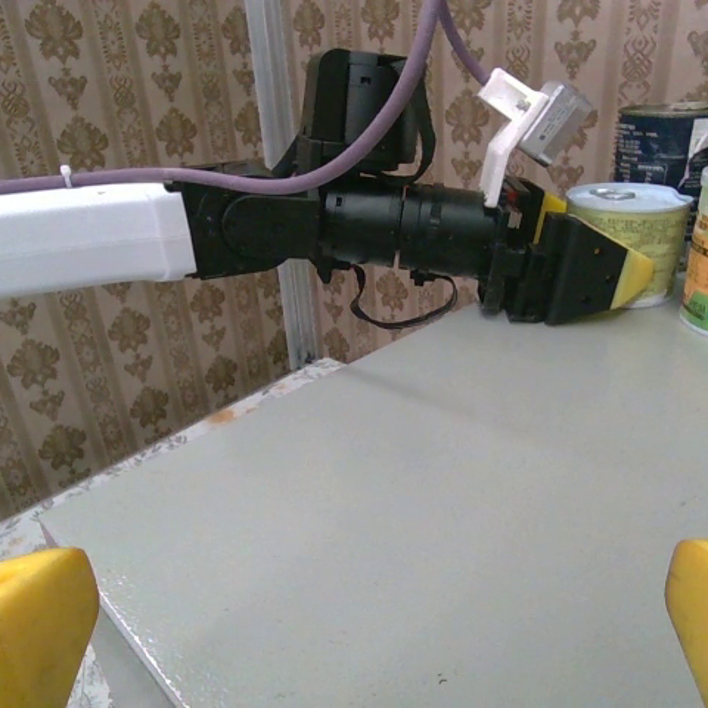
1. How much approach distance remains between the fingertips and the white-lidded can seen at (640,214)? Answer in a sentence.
The along-axis distance from the fingertips to the white-lidded can seen at (640,214) works out to 0.263 m.
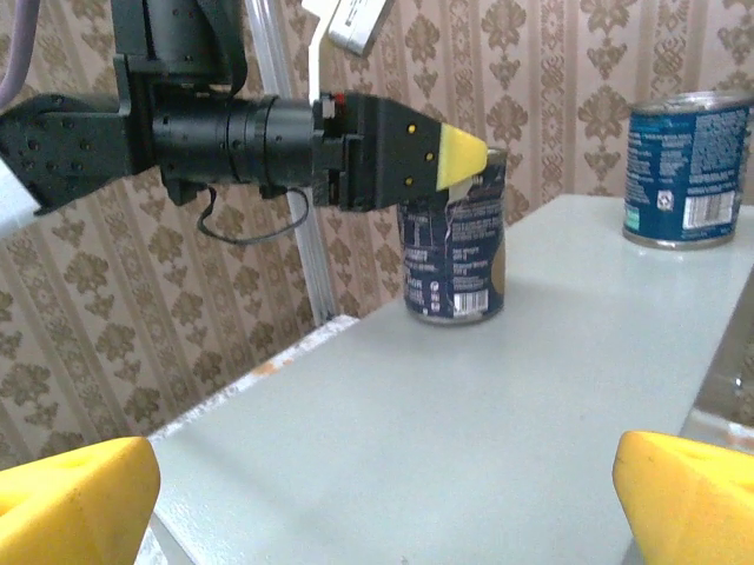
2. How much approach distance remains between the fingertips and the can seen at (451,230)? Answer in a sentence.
The along-axis distance from the fingertips to the can seen at (451,230) works out to 0.201 m.
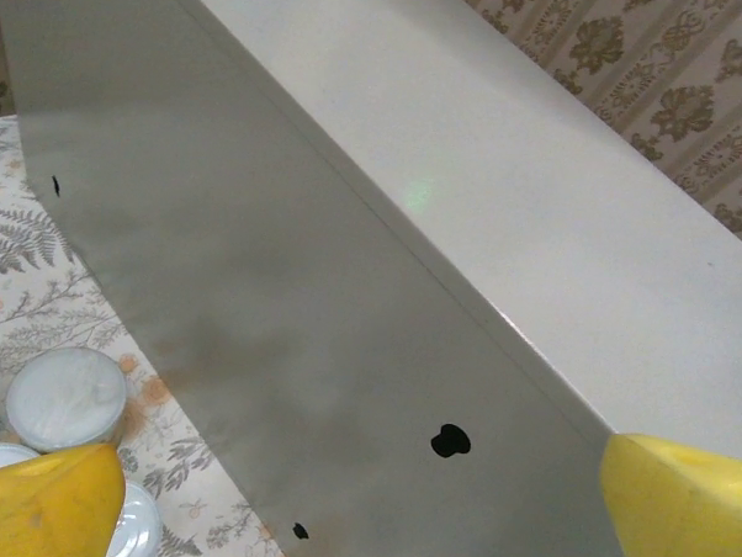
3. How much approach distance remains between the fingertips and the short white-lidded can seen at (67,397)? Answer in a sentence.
The along-axis distance from the fingertips to the short white-lidded can seen at (67,397) works out to 0.200 m.
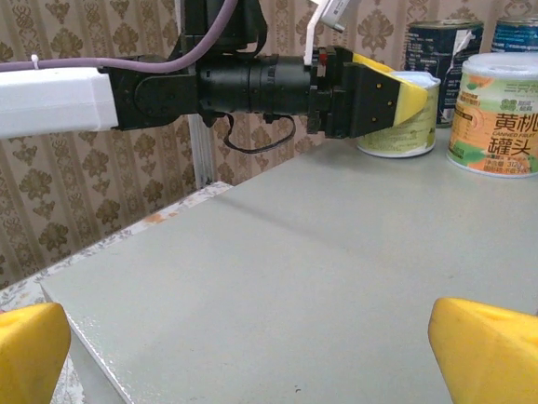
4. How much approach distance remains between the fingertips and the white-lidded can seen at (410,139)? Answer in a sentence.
The along-axis distance from the fingertips to the white-lidded can seen at (410,139) works out to 0.243 m.
